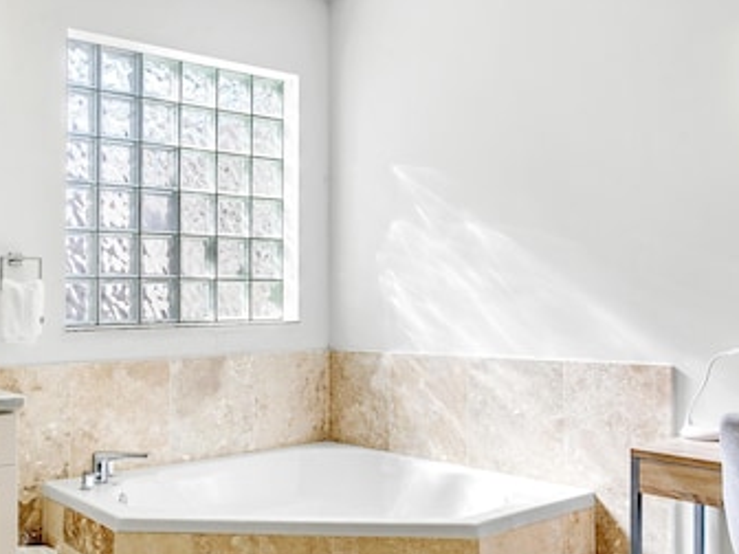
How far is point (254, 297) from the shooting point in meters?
3.90

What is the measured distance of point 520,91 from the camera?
10.9ft

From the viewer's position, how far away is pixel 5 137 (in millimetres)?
2972

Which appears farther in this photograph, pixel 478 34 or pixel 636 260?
pixel 478 34

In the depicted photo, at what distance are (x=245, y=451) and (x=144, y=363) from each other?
67 cm

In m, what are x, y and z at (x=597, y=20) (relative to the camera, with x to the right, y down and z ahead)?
(0.82, -0.93, 3.08)

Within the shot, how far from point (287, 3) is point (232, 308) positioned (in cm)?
153

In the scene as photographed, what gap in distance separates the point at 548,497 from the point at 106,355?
5.94 ft

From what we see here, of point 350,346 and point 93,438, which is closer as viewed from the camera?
point 93,438

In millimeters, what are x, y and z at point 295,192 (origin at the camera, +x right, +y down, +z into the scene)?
(-380, -424, 4023)

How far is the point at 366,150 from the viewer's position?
3.95 m

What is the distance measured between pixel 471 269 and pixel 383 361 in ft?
2.14

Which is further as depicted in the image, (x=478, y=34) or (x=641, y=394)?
(x=478, y=34)

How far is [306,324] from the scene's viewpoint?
400 centimetres

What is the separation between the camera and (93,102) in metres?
3.35

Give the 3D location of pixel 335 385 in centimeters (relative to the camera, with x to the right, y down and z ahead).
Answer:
(-18, 55, 401)

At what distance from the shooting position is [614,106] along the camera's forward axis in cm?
302

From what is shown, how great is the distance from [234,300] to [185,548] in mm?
1574

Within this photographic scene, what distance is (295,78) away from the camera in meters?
4.03

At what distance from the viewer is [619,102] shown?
3010 mm

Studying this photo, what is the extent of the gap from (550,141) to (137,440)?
2.06 metres
